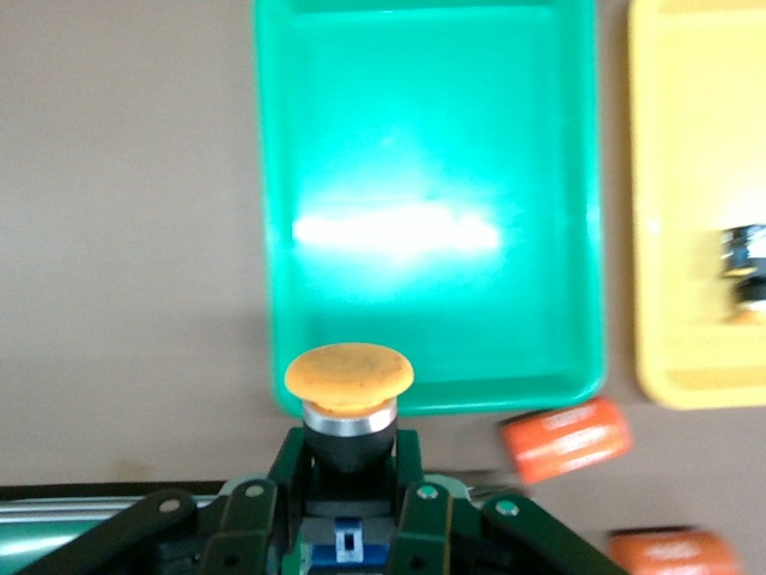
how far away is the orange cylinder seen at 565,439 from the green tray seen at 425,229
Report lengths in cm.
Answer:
19.2 cm
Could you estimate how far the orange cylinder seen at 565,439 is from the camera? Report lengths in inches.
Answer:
13.6 in
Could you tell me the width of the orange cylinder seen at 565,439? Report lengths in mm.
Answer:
43 mm
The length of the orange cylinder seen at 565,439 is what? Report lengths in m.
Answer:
0.090 m
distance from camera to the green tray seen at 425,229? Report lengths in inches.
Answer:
14.5 in
